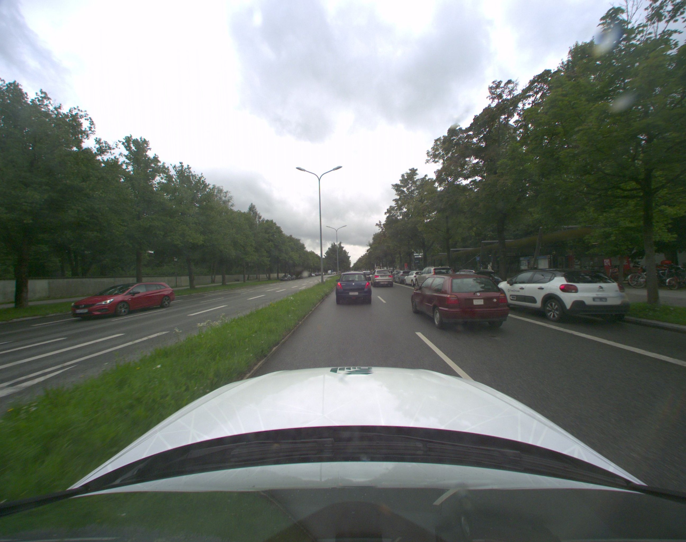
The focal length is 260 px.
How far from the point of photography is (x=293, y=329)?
6.41 metres

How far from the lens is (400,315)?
866 centimetres

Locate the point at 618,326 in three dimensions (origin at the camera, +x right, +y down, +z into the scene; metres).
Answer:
(6.76, 1.42, 6.40)

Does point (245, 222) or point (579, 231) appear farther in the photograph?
point (245, 222)

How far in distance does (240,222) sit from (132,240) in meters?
17.8

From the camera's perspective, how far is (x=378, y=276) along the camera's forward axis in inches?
904

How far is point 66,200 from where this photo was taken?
12896 millimetres

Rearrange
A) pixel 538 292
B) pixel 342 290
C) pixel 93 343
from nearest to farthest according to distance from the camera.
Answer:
pixel 93 343 → pixel 538 292 → pixel 342 290

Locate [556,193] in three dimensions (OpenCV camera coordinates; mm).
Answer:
(6410, -2290, 7887)

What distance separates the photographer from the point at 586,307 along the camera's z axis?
6577 mm

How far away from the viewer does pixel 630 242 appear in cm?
1426

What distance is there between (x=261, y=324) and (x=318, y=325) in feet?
6.15

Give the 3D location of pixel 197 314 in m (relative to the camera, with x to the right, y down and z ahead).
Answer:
(-6.25, 1.84, 10.68)

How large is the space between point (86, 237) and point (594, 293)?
31.3m

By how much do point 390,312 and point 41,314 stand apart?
17639 millimetres

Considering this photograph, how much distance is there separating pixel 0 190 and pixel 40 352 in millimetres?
11317

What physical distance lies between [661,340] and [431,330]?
14.4 feet

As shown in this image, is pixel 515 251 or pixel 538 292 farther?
pixel 515 251

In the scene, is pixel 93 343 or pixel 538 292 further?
pixel 538 292

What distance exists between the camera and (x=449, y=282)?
6.45 m

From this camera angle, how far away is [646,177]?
7.31m

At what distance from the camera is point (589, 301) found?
663cm

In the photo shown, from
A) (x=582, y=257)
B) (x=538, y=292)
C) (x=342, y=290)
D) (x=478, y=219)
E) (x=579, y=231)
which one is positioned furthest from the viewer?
(x=582, y=257)
